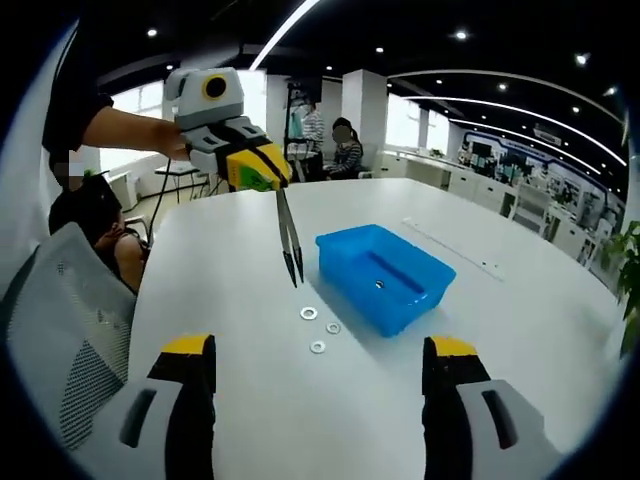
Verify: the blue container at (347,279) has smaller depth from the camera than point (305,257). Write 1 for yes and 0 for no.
1
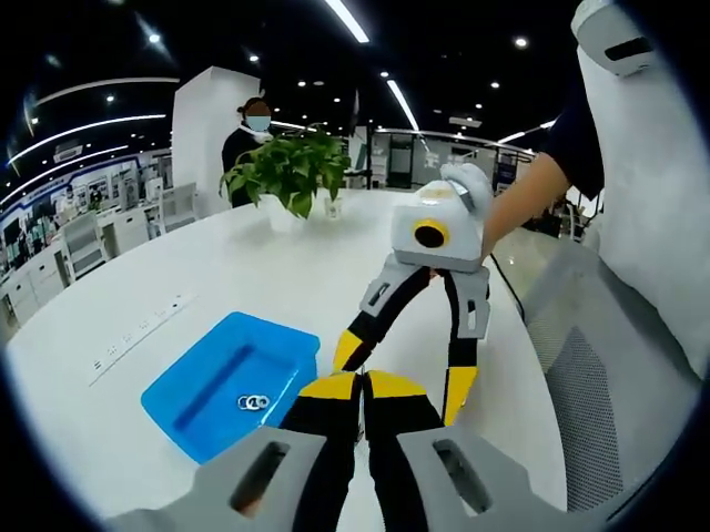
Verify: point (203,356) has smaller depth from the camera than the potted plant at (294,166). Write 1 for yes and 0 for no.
1
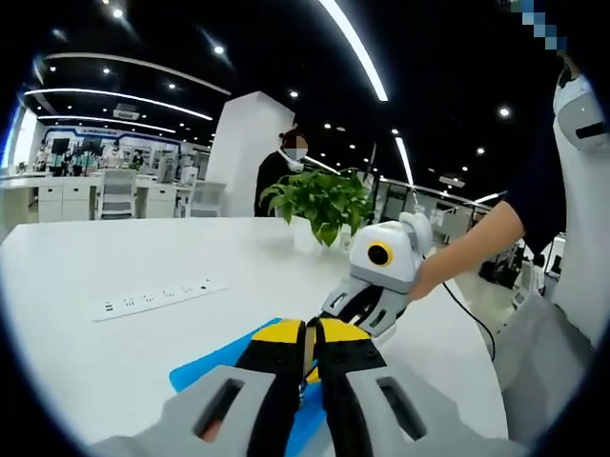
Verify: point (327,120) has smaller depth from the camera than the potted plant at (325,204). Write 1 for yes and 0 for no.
0
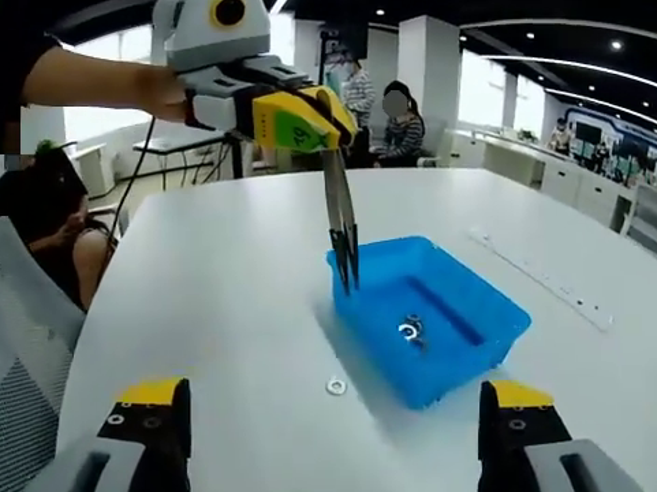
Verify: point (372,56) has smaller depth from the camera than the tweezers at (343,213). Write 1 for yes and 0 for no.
0
